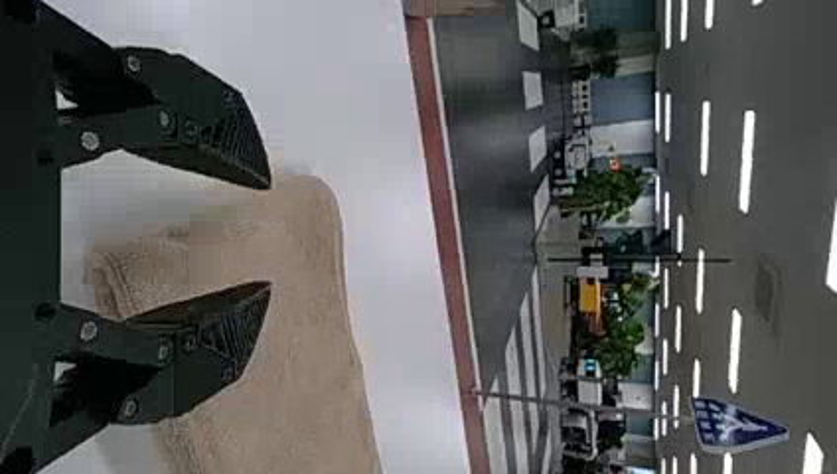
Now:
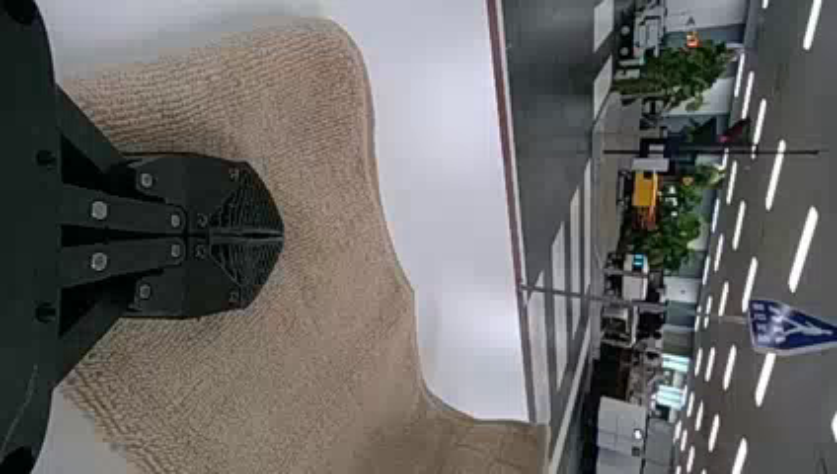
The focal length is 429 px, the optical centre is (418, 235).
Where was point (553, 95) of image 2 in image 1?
[497, 209]
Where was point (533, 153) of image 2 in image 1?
[482, 260]
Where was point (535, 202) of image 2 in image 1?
[486, 307]
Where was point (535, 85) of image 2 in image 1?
[481, 200]
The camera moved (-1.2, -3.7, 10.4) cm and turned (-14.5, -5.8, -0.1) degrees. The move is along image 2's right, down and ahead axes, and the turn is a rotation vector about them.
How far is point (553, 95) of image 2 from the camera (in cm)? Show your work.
In image 1: (497, 209)
Lens distortion: small
Without the rotation = (497, 209) rotated by (14.5, 5.8, 0.1) degrees = (548, 94)
Disparity in x = 548 - 553 = -5 px, too small to triangulate
Depth ≈ 370.0 cm
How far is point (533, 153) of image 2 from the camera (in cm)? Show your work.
In image 1: (482, 260)
Lens distortion: small
Without the rotation = (482, 260) rotated by (14.5, 5.8, 0.1) degrees = (529, 150)
Disparity in x = 529 - 533 = -4 px, too small to triangulate
Depth ≈ 341.2 cm
